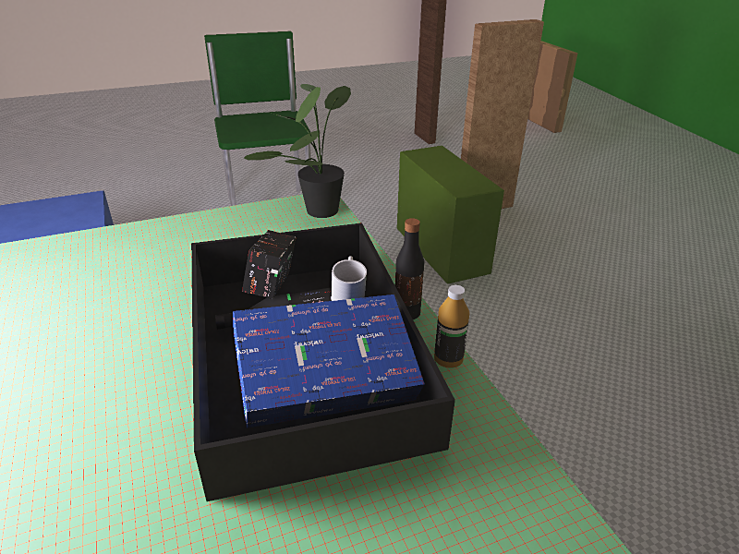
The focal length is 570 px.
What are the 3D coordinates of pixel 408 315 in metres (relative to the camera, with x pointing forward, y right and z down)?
(1.079, 0.075, 0.073)

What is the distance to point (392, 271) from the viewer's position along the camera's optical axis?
4.656ft

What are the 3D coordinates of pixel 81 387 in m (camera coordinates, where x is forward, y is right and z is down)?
(1.080, -0.547, 0.210)

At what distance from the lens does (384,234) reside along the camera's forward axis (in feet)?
9.349

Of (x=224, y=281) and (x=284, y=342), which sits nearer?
(x=284, y=342)

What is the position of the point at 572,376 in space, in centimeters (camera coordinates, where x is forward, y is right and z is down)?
(202.0, 72.0, 35.3)

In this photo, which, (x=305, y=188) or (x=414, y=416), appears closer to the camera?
(x=414, y=416)

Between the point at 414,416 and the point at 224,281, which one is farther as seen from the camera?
the point at 224,281

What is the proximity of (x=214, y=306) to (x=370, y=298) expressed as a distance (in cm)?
42.6

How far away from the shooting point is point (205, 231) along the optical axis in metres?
1.580

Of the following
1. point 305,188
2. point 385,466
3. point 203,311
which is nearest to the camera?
point 385,466

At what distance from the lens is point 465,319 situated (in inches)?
42.21

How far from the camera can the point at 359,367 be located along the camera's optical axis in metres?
0.959

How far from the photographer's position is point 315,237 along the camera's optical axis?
53.46 inches

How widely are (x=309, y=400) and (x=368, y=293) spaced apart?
18.45 inches

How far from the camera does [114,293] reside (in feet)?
4.373

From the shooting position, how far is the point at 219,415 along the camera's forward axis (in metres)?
1.022

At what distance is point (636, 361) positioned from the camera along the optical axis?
6.848ft

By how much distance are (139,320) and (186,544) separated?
56.8cm

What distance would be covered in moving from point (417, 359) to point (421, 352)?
0.034 m

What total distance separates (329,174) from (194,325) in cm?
71.2

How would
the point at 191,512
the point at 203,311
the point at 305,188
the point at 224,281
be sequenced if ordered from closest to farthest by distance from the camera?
1. the point at 191,512
2. the point at 203,311
3. the point at 224,281
4. the point at 305,188

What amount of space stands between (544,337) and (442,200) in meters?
0.688
